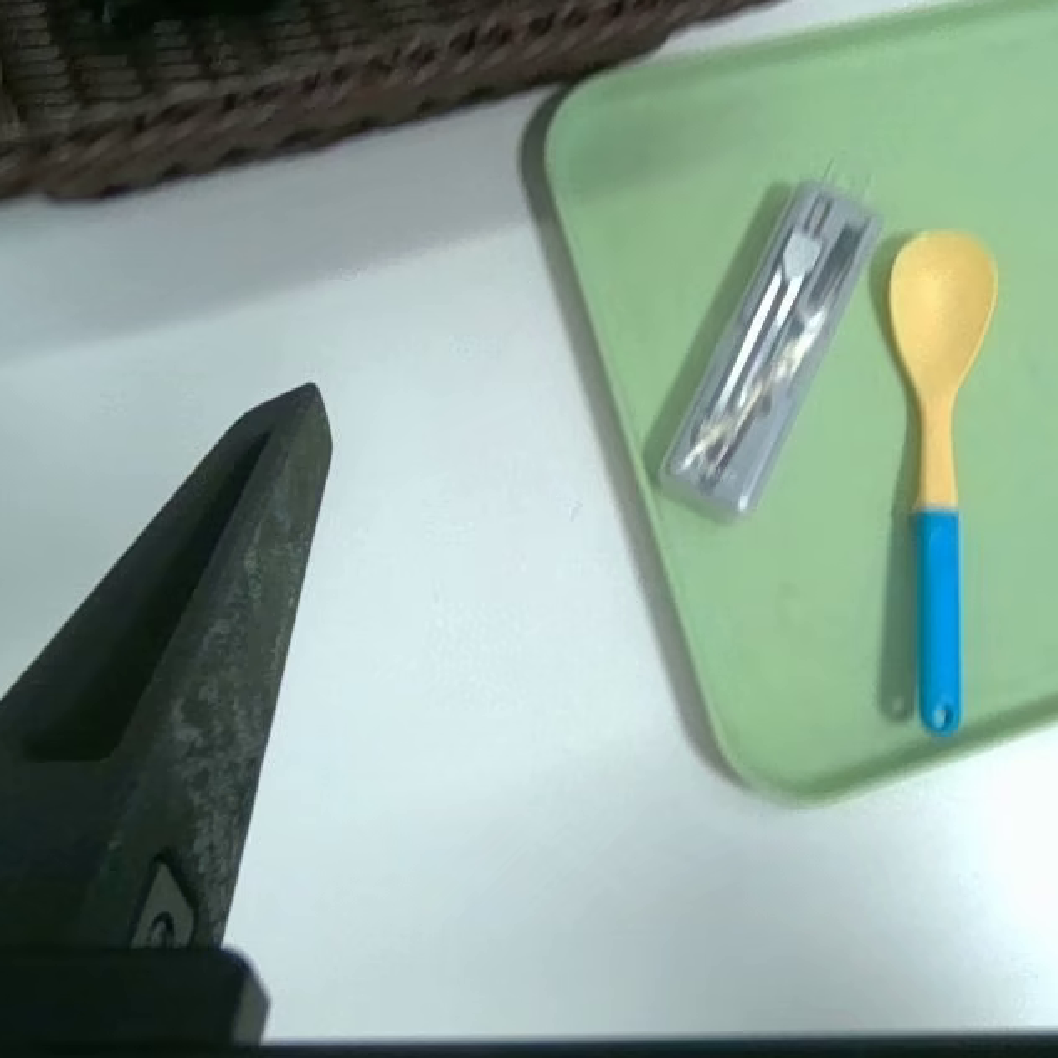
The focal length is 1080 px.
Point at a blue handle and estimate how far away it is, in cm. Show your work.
Location: (938, 519)
Endpoints: (938, 509), (940, 735)
Apparent size = √((940 - 938)² + (735 - 509)²) = 226 px
Physical size ≈ 7.6 cm
Distance from the camera = focal length · physical size / apparent size = 1080 · 7.6 / 226 = 36.3 cm
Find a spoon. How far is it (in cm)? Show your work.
Location: (945, 277)
Endpoints: (943, 233), (943, 735)
Apparent size = 735 - 233 = 502 px
Physical size ≈ 17.9 cm
Distance from the camera = focal length · physical size / apparent size = 1080 · 17.9 / 502 = 38.5 cm
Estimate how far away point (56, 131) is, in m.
0.27
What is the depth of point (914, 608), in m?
0.38
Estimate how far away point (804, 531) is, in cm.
38.2
